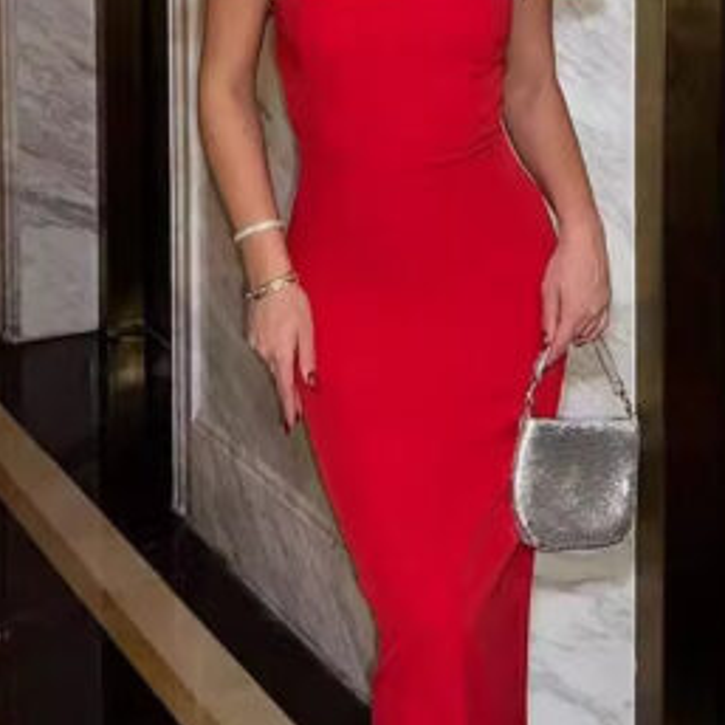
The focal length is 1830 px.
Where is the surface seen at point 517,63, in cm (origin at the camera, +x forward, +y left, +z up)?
(242, -21, 40)

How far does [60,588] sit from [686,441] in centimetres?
163

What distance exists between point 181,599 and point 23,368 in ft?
6.19

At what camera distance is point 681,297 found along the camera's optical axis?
3015 mm

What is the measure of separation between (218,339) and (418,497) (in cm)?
193

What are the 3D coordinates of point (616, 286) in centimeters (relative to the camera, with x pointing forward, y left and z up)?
(301, -42, 13)

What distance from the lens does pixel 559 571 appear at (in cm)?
311

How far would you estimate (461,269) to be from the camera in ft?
7.56

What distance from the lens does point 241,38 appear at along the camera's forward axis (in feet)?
7.51

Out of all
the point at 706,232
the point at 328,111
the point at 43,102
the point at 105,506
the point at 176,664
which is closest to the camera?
the point at 328,111

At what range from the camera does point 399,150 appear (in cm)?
225

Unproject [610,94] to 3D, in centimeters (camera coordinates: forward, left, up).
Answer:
(296, -41, 44)

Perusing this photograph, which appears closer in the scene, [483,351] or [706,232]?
[483,351]

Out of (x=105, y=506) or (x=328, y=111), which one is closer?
(x=328, y=111)

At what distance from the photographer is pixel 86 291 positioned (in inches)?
240

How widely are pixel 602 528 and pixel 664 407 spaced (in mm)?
696

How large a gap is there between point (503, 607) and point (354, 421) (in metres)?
0.32

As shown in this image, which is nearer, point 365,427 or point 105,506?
point 365,427

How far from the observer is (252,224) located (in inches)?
89.1

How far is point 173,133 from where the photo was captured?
4.33 metres

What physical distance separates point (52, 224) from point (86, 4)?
73 centimetres

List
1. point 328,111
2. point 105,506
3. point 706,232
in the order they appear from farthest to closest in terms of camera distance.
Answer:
point 105,506, point 706,232, point 328,111

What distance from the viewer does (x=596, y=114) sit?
295cm
